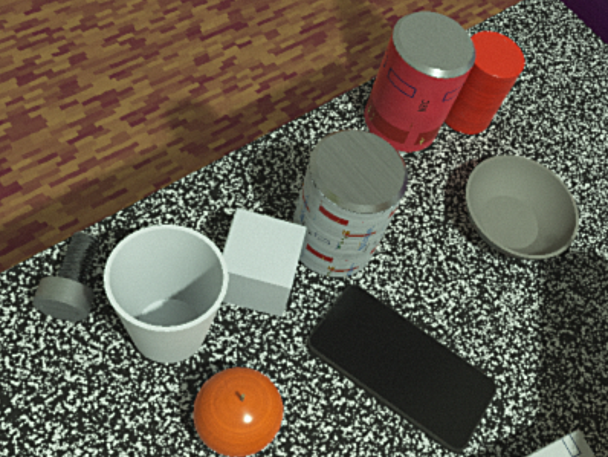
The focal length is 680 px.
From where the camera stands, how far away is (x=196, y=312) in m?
0.533

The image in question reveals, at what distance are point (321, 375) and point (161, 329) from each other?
0.490ft

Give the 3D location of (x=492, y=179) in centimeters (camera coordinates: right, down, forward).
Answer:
(17.9, -4.7, 63.7)

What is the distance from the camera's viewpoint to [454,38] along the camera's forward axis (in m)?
0.583

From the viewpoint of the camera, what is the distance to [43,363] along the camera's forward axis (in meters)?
0.500

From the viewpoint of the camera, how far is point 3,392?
0.486 m

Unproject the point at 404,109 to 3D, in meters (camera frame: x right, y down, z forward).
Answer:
(0.088, -0.105, 0.602)

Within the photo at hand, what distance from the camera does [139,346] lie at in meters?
0.489

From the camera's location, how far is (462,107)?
0.654 metres

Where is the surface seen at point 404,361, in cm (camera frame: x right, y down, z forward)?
(8.0, 10.6, 53.4)

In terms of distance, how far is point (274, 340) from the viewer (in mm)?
536

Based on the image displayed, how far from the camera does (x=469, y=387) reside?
53.1cm

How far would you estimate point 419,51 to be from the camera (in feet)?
1.863
